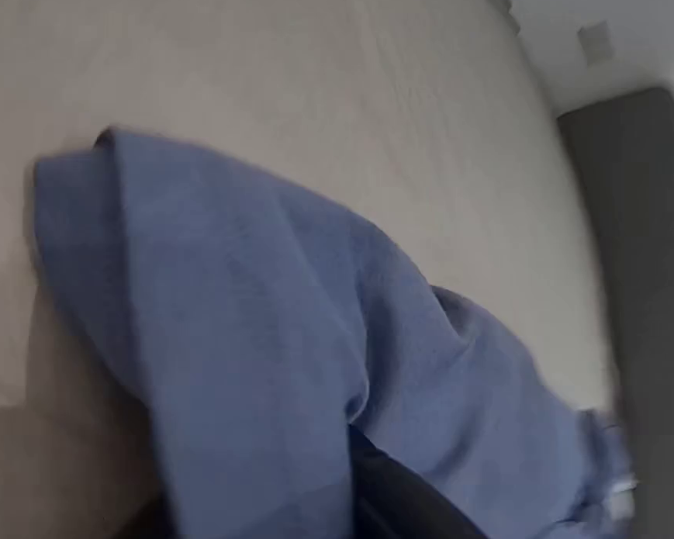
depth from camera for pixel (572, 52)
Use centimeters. Close to 129.9 centimeters.
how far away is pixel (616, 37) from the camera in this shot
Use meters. 1.202 meters, roughly.
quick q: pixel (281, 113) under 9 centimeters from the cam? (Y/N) N.
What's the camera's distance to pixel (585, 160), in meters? Roughly 1.349 meters from the viewpoint.
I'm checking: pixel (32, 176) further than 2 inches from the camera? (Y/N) Y.
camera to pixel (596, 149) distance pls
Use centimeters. It's about 133.6 centimeters away.
